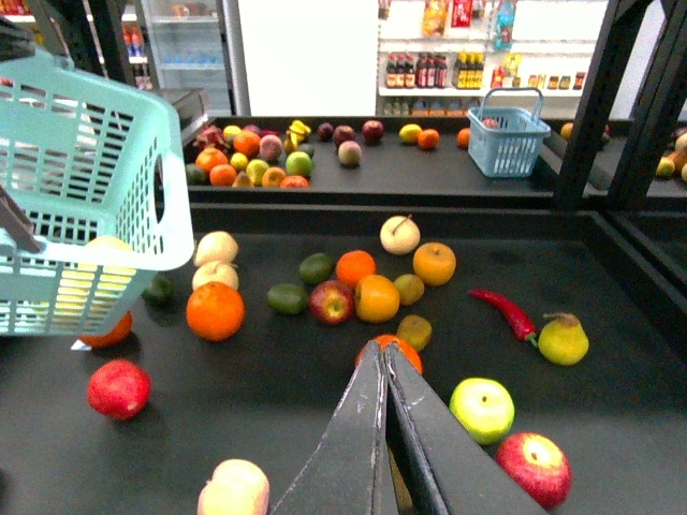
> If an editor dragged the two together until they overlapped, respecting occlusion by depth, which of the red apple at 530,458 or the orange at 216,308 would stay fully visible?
The red apple
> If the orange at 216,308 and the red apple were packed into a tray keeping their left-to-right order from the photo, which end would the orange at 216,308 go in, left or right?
Left
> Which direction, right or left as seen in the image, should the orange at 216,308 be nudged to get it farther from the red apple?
Left
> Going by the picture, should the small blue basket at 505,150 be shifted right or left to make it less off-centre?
Left
